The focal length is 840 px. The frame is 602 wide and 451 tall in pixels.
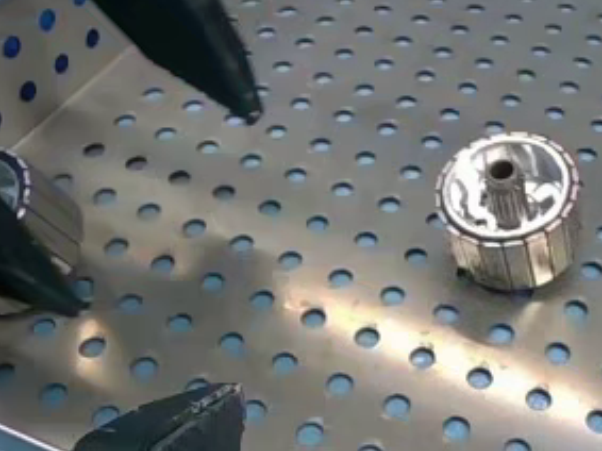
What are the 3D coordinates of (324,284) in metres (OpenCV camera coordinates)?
(0.007, 0.016, 0.229)

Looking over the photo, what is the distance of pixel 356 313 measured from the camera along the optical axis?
221mm

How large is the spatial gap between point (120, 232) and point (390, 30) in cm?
12.8

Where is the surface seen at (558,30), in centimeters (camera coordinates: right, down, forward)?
(9.5, -7.2, 30.9)

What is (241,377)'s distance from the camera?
209 millimetres

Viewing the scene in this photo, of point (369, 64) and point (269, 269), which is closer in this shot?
point (269, 269)

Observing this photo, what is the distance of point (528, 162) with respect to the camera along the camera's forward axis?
8.87 inches

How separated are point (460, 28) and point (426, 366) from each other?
0.153 metres

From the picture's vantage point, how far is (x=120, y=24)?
24.3cm

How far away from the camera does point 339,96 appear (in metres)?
0.287

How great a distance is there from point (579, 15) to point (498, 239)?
14.1 cm

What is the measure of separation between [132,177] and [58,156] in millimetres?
24

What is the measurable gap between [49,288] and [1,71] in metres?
0.088

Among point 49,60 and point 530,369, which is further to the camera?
point 49,60

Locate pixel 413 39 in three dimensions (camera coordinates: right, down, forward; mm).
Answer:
(41, -67, 308)

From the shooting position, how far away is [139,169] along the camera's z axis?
0.878 feet

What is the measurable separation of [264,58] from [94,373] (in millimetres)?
136

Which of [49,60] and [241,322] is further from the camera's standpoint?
[49,60]

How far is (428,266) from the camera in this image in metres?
0.230

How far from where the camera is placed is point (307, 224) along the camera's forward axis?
247mm

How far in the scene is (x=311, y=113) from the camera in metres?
0.281
